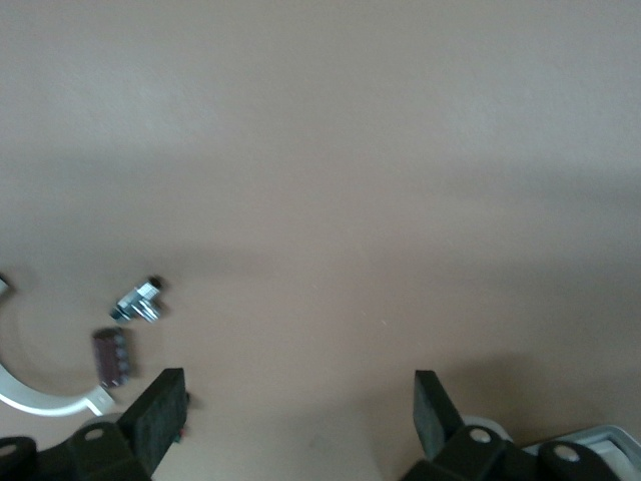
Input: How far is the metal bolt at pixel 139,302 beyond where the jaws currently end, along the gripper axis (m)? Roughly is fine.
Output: 0.24 m
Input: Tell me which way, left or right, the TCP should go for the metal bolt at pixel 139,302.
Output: left
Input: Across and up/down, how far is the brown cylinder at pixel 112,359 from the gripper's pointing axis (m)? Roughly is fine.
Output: left by 0.22 m / down by 0.08 m
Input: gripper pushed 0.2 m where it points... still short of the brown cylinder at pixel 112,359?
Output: yes
